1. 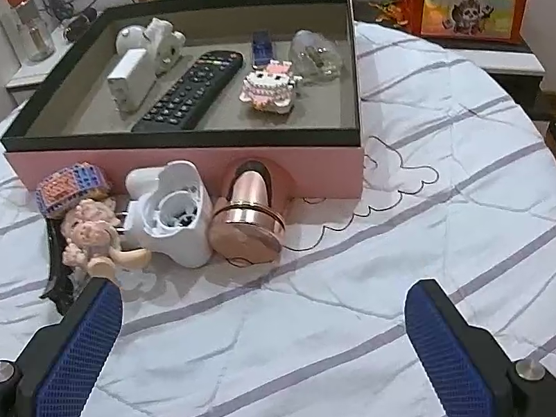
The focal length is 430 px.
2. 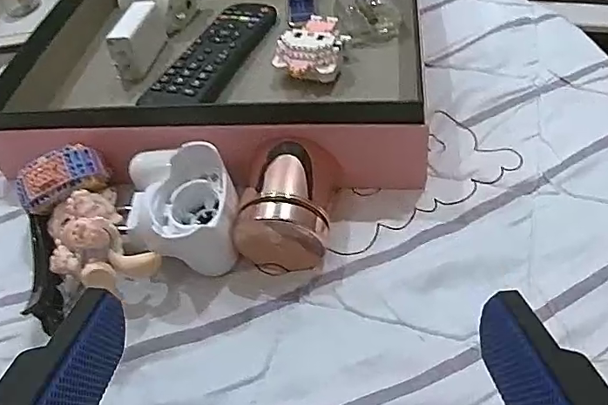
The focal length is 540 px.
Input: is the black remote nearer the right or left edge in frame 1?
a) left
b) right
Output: a) left
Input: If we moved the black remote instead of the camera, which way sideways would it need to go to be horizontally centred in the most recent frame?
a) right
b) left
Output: a) right
